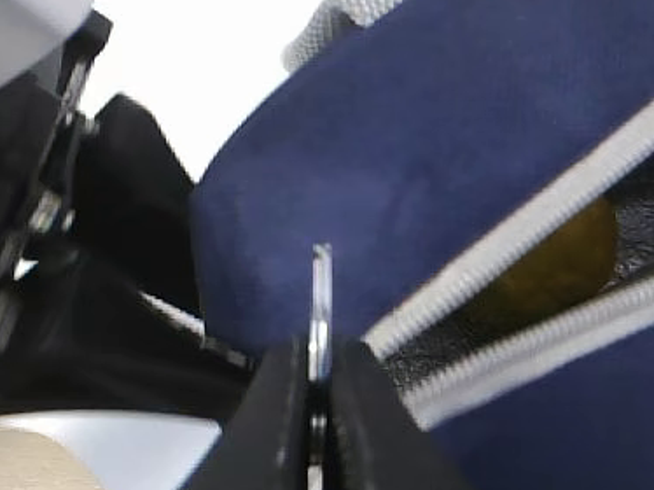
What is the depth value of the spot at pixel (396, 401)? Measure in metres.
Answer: Looks like 0.099 metres.
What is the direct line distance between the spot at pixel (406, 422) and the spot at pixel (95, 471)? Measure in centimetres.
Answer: 31.7 centimetres
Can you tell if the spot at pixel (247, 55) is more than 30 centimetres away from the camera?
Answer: yes
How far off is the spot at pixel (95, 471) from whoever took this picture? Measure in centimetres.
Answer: Looks like 38.0 centimetres.
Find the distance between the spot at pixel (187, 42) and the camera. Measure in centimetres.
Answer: Estimated at 44.7 centimetres.
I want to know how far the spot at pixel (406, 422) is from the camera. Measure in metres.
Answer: 0.094 metres from the camera.
